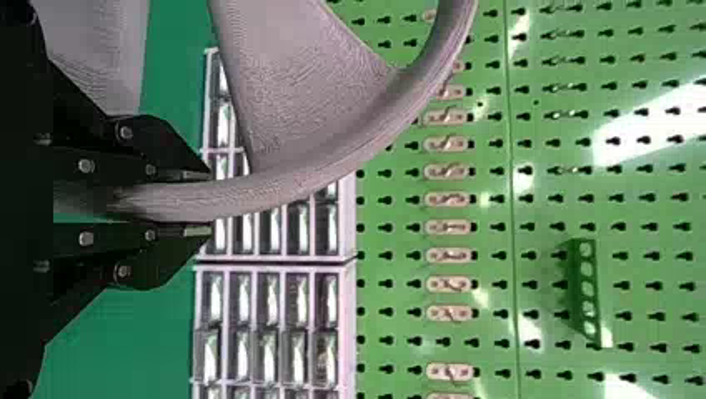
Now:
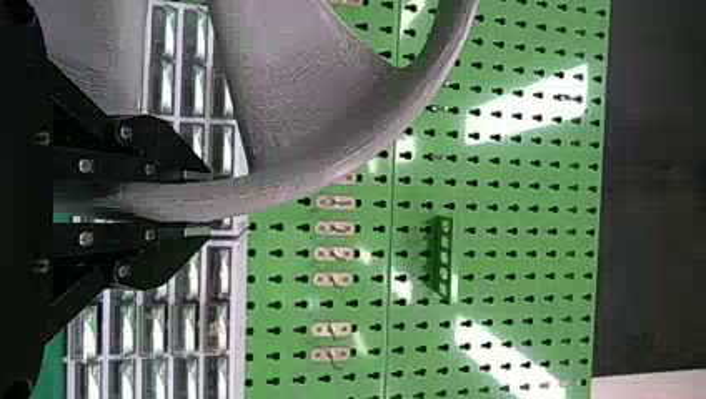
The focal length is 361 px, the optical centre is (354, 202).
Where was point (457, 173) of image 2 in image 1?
[594, 187]
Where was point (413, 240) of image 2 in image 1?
[544, 268]
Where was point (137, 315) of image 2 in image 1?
[251, 341]
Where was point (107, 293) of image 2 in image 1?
[225, 316]
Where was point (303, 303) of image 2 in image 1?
[417, 339]
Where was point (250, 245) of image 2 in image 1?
[359, 274]
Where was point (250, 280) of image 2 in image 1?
[360, 311]
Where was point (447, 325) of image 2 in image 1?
[599, 377]
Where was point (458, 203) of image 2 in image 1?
[600, 223]
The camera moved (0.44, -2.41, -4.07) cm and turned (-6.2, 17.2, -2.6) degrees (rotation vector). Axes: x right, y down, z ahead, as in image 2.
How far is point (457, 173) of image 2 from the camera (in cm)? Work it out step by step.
Same point in image 1: (594, 187)
Lens distortion: small
Without the rotation = (594, 187) rotated by (6.2, -17.2, 2.6) degrees = (463, 159)
Shift in y = 159 − 173 = -14 px
Pixels from centre = 159 − 202 = -43 px
Depth = (focal length × move down − pixels from centre × move ahead) / shift = (361 × (-2.41) − (-43) × (-4.07)) / (-14) = (-870.01 − 175.01) / (-14) = -1045.02 / (-14) = 74.6 cm
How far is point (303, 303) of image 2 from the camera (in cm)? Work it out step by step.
Same point in image 1: (417, 339)
Lens distortion: small
Without the rotation = (417, 339) rotated by (6.2, -17.2, 2.6) degrees = (302, 295)
Shift in y = 295 − 303 = -8 px, too small to triangulate
Depth ≈ 70.5 cm
